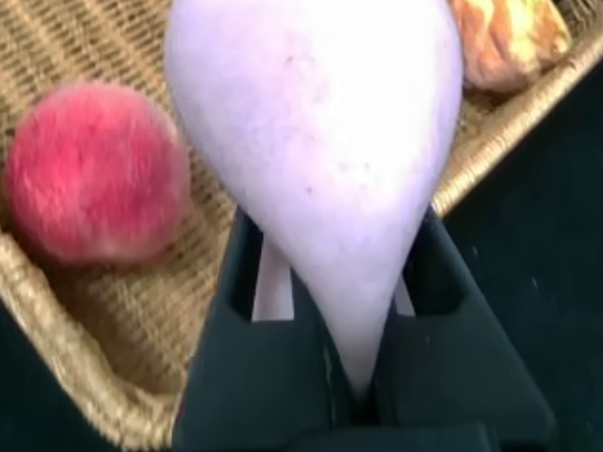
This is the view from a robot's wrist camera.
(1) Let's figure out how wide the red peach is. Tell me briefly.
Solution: Just about 0.062 m.
